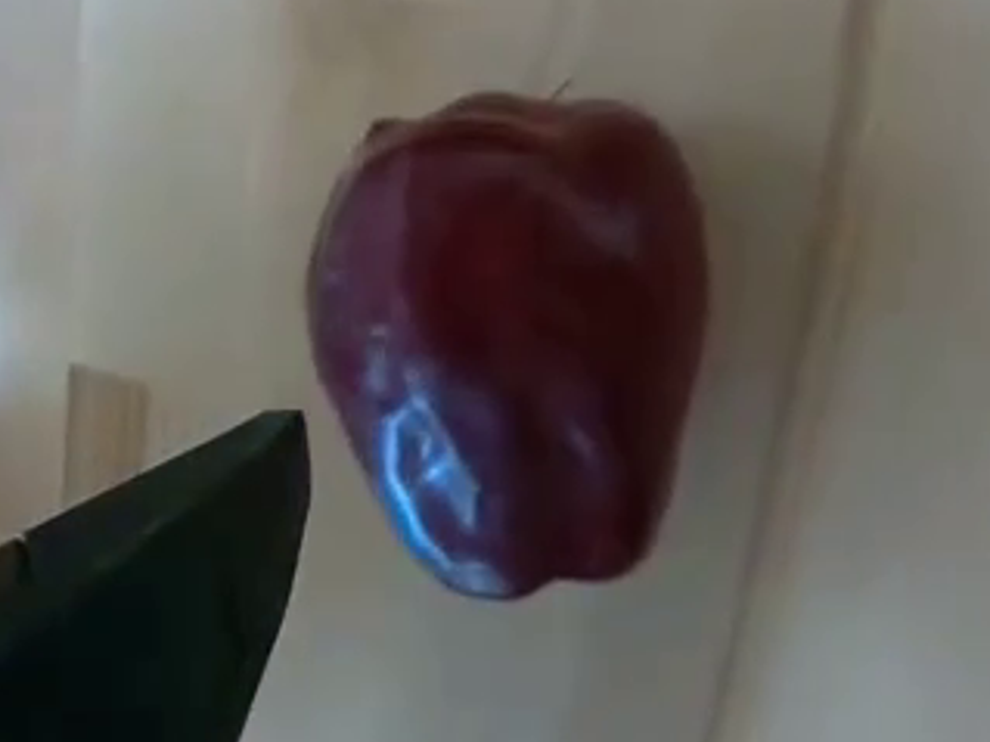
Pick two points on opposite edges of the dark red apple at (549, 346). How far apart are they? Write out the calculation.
Real size ≈ 6.2 cm
Edge pixels: (315, 346), (702, 346)
Size in the image = 702 - 315 = 387 px
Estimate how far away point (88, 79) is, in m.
0.221
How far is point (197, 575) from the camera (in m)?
0.082
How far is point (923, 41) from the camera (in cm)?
17.5
